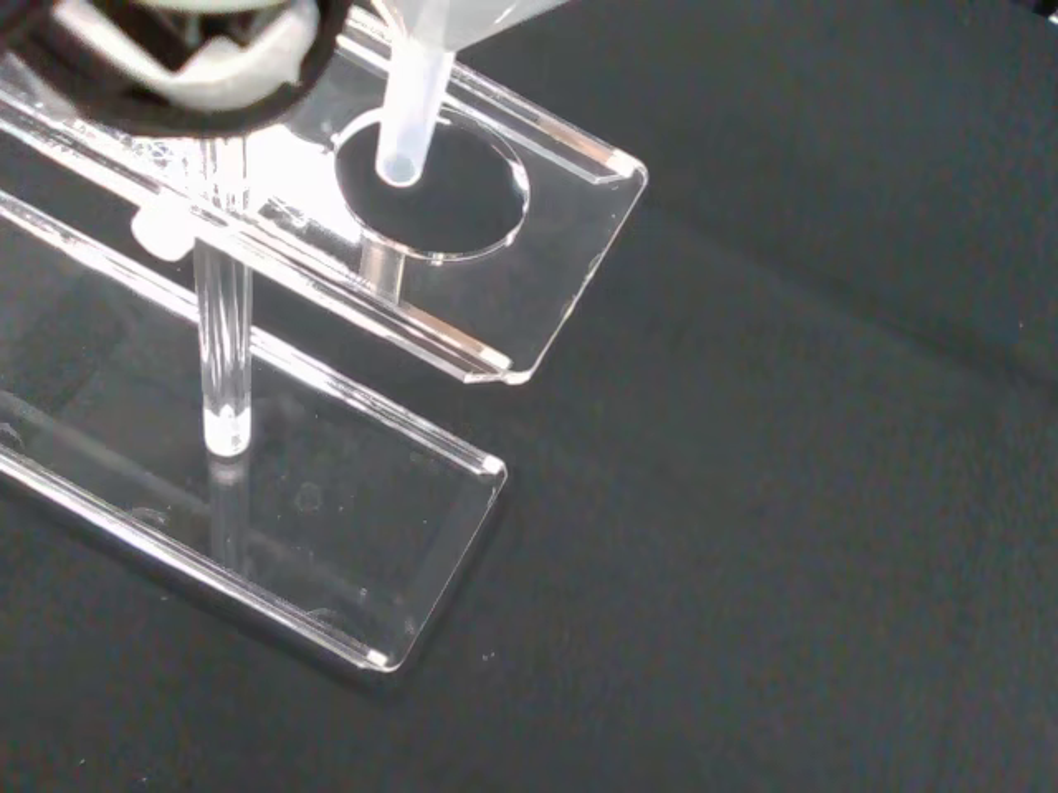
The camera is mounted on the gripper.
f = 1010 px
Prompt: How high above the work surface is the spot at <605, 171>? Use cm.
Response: It's 18.6 cm up.

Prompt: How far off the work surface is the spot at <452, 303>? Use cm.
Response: Its height is 18.6 cm.

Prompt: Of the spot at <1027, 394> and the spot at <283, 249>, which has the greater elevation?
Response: The spot at <283, 249> is higher.

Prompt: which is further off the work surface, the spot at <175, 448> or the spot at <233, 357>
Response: The spot at <233, 357> is higher.

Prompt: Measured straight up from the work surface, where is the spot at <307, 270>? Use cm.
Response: Its height is 18.3 cm.

